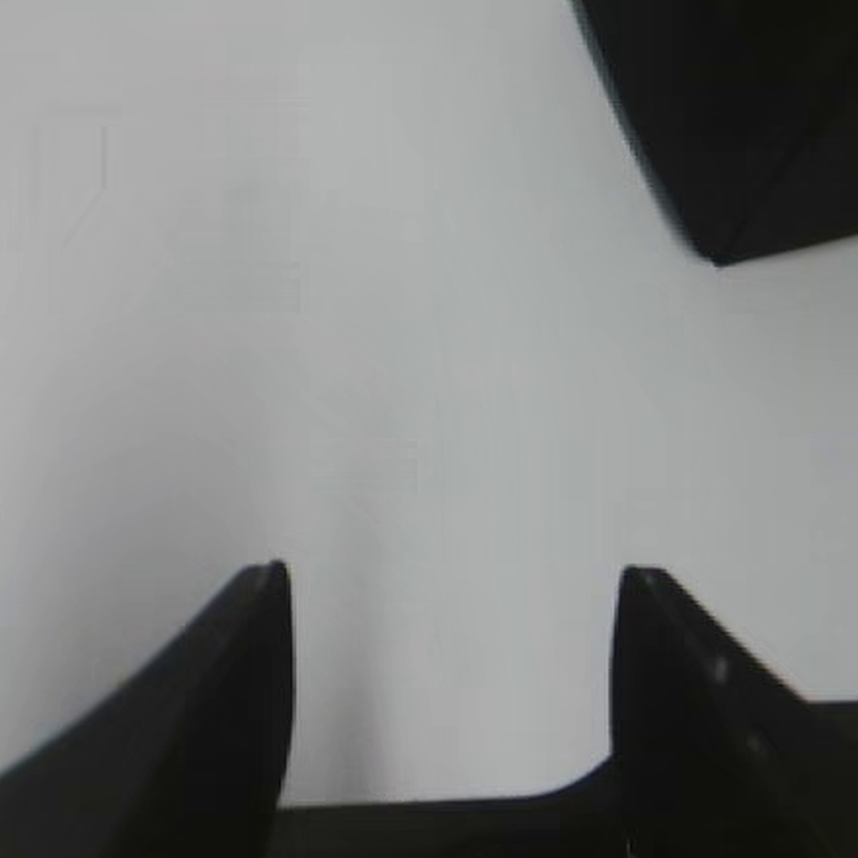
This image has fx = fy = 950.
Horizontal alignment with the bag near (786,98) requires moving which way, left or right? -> right
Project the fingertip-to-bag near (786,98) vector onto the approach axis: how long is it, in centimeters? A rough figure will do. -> 20
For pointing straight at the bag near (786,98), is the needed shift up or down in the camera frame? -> up
